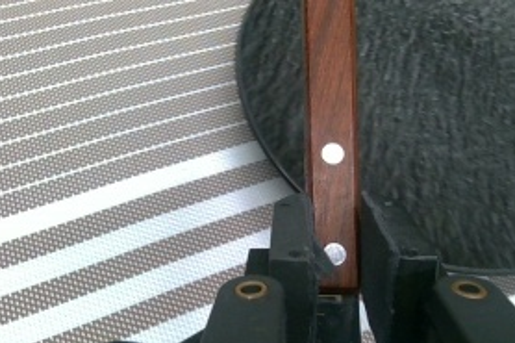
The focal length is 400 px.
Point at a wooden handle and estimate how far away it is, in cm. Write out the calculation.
Location: (330, 47)
Opposite edges: (306, 147), (356, 147)
Apparent span = 356 - 306 = 50 px
Actual span ~ 1.2 cm
Depth = focal length * actual span / apparent span = 400 * 1.2 / 50 = 9.6 cm
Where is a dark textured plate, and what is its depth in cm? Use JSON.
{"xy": [508, 141], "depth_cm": 20.0}
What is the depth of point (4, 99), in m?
0.193
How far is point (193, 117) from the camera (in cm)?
19.9
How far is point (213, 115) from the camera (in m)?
0.201
